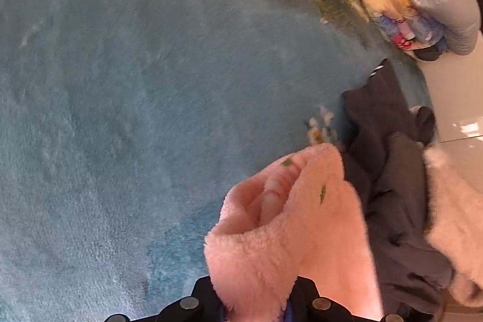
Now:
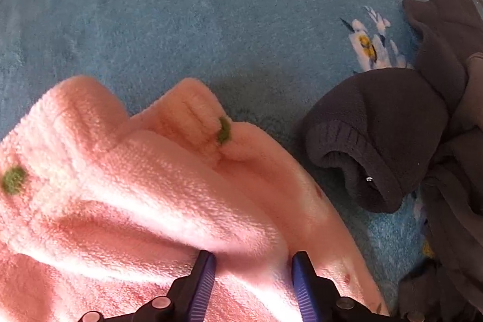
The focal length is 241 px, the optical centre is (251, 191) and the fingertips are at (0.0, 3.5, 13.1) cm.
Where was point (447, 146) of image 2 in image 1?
[372, 205]
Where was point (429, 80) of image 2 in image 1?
[359, 161]
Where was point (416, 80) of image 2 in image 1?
[351, 163]
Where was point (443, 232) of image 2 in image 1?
[377, 259]
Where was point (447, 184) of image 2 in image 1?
[372, 229]
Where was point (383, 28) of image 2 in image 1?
[328, 120]
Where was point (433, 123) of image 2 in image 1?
[362, 192]
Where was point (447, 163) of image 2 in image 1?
[371, 216]
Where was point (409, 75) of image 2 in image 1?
[347, 159]
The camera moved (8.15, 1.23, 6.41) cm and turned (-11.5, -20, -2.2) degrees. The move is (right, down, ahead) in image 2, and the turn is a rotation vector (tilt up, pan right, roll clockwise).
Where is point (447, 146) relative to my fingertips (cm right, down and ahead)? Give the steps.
In image 1: (372, 205)
Lens distortion: too large to triangulate
Depth ≈ 14.6 cm
Right of the camera ≈ 15.9 cm
Down from the camera ≈ -3.7 cm
From the fingertips = (right, down, depth) - fingertips = (15.9, -3.7, 14.6) - (0.0, 3.5, 13.1) = (15.9, -7.2, 1.5) cm
Between the fingers? no
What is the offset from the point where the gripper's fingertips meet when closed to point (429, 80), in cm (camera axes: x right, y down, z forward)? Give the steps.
In image 1: (359, 161)
Lens distortion: too large to triangulate
Depth ≈ 15.7 cm
Right of the camera ≈ 16.1 cm
Down from the camera ≈ -10.1 cm
From the fingertips = (right, down, depth) - fingertips = (16.1, -10.1, 15.7) - (0.0, 3.5, 13.1) = (16.1, -13.6, 2.6) cm
Between the fingers? no
